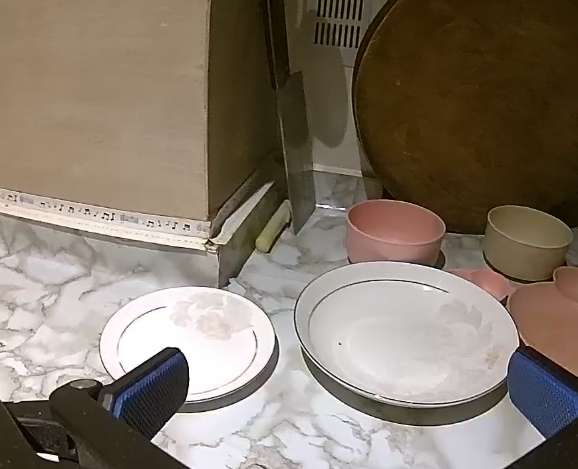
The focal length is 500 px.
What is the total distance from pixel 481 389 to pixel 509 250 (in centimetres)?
22.5

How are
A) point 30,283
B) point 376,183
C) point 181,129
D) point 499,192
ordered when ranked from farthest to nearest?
point 376,183, point 499,192, point 30,283, point 181,129

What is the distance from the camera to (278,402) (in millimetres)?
379

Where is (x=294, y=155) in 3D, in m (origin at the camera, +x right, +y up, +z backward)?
(0.007, 0.097, -0.613)

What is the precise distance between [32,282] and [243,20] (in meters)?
0.36

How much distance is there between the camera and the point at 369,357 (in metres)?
0.42

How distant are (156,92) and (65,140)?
130 mm

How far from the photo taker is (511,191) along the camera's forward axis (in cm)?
61.1

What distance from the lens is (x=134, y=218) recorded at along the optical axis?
0.51 metres

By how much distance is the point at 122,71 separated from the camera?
43.4 cm

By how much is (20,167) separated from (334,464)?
463 mm

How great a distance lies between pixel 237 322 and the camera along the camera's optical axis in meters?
0.45

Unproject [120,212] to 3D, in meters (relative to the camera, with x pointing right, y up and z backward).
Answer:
(-0.179, 0.023, -0.508)

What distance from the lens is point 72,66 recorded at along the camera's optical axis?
44.4cm

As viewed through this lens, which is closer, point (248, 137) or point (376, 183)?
point (248, 137)

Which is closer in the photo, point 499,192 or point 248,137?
point 248,137

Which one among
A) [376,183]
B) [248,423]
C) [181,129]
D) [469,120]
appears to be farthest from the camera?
[376,183]

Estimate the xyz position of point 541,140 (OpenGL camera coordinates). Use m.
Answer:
(0.322, 0.122, -0.574)

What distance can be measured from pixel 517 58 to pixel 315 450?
1.582ft

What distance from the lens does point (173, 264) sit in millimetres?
499

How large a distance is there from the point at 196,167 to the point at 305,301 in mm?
160

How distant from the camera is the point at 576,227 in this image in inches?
26.81

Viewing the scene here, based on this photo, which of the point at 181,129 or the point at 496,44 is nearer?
the point at 181,129
